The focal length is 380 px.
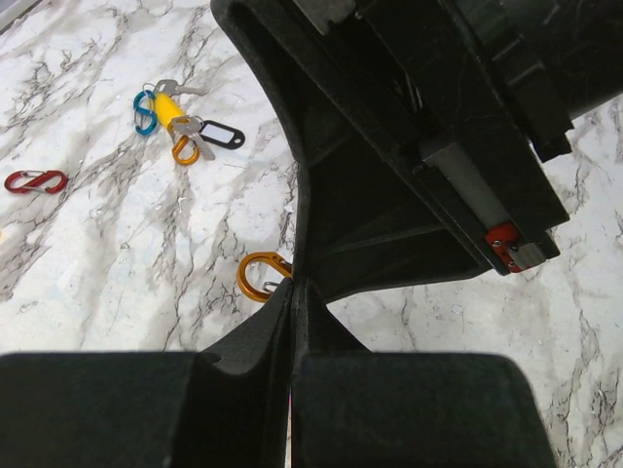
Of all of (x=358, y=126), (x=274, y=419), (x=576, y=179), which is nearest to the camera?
(x=274, y=419)

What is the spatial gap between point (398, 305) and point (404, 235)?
16.5 cm

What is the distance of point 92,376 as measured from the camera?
32mm

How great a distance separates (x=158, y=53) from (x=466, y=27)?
0.418m

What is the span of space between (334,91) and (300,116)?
0.053 ft

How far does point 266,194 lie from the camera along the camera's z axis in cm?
31.9

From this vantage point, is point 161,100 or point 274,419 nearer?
point 274,419

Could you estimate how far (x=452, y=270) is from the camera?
122 mm

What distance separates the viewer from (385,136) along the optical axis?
0.084 m

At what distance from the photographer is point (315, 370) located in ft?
0.107

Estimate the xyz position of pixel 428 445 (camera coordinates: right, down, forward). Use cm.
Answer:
(0.9, 1.6, 2.9)

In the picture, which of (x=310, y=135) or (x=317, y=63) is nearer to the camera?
(x=317, y=63)

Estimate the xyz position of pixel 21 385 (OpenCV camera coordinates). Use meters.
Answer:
(-0.025, 0.012, 0.032)

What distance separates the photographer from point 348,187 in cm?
11.5

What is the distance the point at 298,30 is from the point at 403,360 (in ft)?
0.204

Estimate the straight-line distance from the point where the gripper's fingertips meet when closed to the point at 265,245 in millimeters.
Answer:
153

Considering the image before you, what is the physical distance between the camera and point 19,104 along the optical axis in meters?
0.373

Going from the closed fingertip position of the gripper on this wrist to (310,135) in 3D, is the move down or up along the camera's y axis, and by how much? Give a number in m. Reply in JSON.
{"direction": "up", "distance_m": 0.045}

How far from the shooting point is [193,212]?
313mm

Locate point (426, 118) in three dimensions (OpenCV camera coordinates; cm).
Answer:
(2.5, -2.7, 8.4)

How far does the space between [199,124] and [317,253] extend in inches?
10.21

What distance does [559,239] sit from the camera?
0.963ft

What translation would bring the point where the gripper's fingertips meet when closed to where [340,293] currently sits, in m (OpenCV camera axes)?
(0.017, 0.004, 0.007)

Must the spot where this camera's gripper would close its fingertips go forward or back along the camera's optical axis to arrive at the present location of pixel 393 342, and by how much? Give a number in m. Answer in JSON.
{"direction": "forward", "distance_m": 0.114}

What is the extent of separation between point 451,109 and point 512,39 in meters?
0.016

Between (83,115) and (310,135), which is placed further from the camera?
(83,115)

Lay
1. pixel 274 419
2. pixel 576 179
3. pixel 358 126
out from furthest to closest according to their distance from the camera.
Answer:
pixel 576 179, pixel 358 126, pixel 274 419
